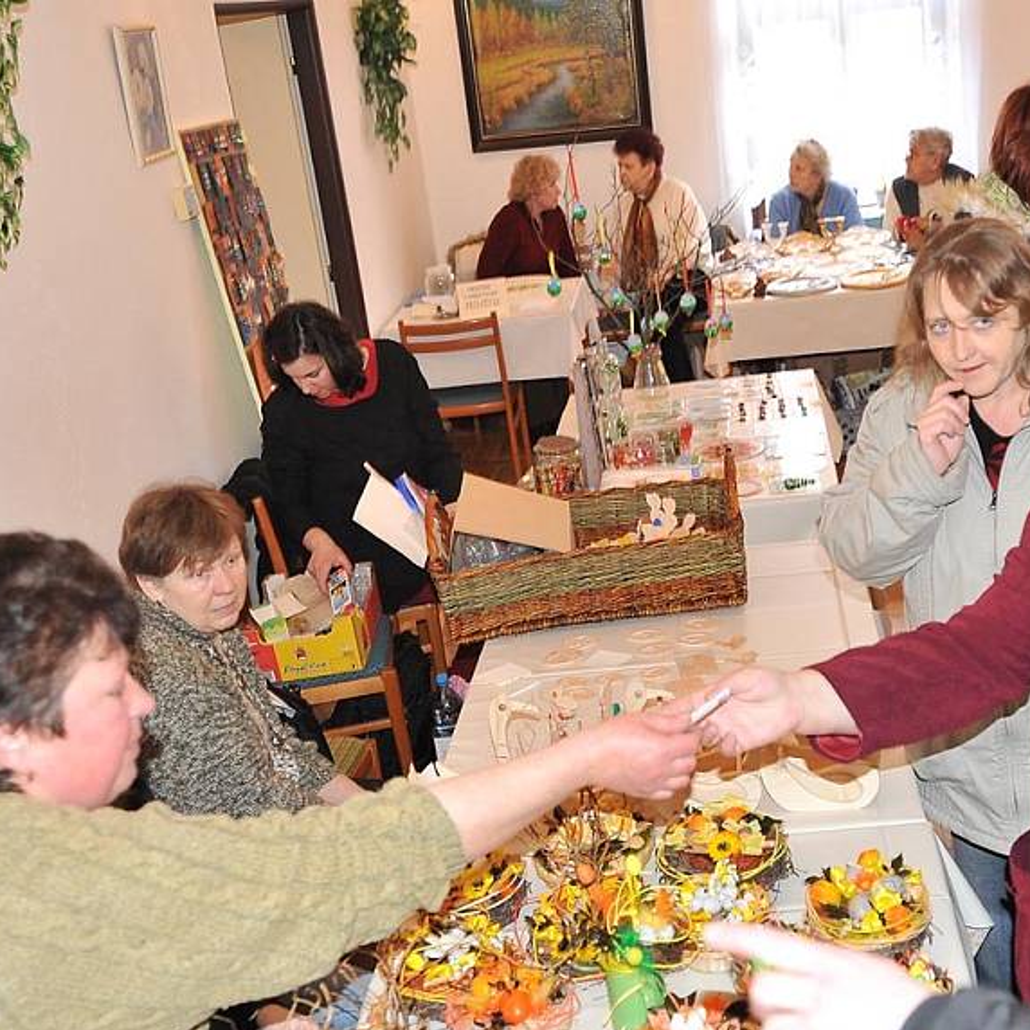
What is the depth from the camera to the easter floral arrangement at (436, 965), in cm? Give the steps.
Edge pixels: (401, 997), (498, 922)
Physical size across the line of sight ≈ 17.0 cm
Size in the image = sqrt((498 - 401)^2 + (997 - 922)^2) = 123 px
Focal length ≈ 1350 px
Depth = focal length * physical size / size in the image = 1350 * 17.0 / 123 = 186.6 cm
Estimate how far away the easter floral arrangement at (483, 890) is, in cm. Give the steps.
Edge pixels: (449, 890), (526, 890)
Physical size across the line of sight ≈ 11.4 cm
Size in the image = 526 - 449 = 77 px
Depth = focal length * physical size / size in the image = 1350 * 11.4 / 77 = 199.9 cm
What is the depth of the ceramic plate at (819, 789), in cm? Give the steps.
Edge pixels: (763, 784), (880, 784)
Physical size across the line of sight ≈ 19.7 cm
Size in the image = 880 - 763 = 117 px
Depth = focal length * physical size / size in the image = 1350 * 19.7 / 117 = 227.3 cm
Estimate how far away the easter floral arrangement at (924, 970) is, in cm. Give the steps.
Edge pixels: (903, 951), (948, 991)
Physical size across the line of sight ≈ 7.6 cm
Size in the image = sqrt((948 - 903)^2 + (991 - 951)^2) = 60 px
Depth = focal length * physical size / size in the image = 1350 * 7.6 / 60 = 171.0 cm
